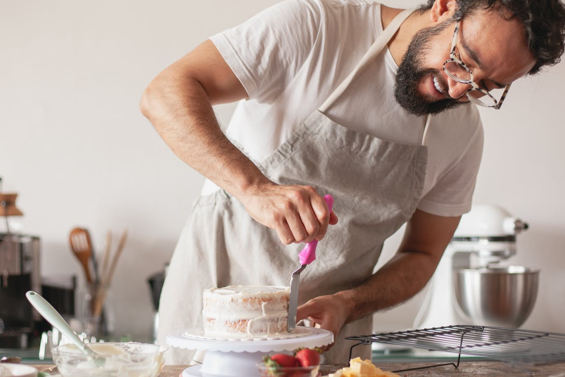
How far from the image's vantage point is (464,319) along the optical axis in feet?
6.91

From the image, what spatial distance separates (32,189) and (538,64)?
6.28 feet

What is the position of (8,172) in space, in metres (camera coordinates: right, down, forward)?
(-1.06, -0.06, 2.48)

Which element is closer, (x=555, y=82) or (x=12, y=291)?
(x=12, y=291)

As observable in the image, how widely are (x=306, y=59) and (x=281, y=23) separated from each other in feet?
0.31

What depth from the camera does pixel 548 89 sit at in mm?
2573

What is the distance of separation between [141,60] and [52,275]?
89 centimetres

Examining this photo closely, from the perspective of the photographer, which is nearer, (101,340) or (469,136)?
(469,136)

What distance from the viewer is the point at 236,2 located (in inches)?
99.2

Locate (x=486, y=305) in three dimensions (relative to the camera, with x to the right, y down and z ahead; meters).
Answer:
(0.64, 0.37, 2.04)

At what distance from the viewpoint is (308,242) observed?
3.62ft

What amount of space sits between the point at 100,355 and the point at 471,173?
1.07m

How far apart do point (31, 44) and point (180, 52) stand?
59cm

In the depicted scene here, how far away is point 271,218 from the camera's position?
3.41 feet

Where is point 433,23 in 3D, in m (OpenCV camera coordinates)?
(0.31, -0.34, 1.34)

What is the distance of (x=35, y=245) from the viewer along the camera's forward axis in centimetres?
221

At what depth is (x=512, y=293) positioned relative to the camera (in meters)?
2.04

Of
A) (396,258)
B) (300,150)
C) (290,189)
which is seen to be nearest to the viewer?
(290,189)

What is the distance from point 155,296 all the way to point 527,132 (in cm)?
157

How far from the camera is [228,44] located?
129cm

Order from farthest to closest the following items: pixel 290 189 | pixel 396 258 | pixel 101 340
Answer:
pixel 101 340 → pixel 396 258 → pixel 290 189

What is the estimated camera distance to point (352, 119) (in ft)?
4.66

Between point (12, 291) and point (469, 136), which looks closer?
point (469, 136)
